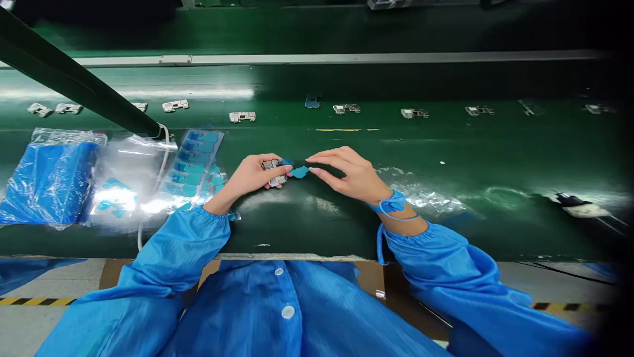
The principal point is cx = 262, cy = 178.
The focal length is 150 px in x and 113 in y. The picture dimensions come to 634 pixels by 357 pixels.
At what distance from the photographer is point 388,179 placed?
352 mm

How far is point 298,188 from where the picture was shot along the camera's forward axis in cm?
34.1

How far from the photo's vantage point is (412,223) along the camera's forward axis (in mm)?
254

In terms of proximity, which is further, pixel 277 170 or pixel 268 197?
pixel 268 197

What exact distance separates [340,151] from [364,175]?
65mm

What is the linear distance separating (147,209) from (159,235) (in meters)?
0.128

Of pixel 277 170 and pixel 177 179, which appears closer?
pixel 277 170

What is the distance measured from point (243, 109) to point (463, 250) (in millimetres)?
570

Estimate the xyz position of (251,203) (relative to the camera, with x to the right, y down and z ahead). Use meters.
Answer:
(-0.025, 0.073, 0.342)

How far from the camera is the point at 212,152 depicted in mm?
374

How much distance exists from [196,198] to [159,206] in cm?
7.8

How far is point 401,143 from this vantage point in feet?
1.241

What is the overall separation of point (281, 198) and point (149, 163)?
0.327 meters

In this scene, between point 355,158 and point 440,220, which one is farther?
point 440,220

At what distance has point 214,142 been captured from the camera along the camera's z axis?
37.9cm

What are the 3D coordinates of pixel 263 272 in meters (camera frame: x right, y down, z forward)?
(0.001, 0.266, 0.327)

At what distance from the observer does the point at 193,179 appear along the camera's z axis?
0.357 metres

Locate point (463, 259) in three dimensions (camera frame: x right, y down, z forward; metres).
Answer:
(0.313, 0.169, 0.241)

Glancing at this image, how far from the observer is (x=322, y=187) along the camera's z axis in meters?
0.336

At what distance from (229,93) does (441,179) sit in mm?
603

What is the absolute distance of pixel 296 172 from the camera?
314mm
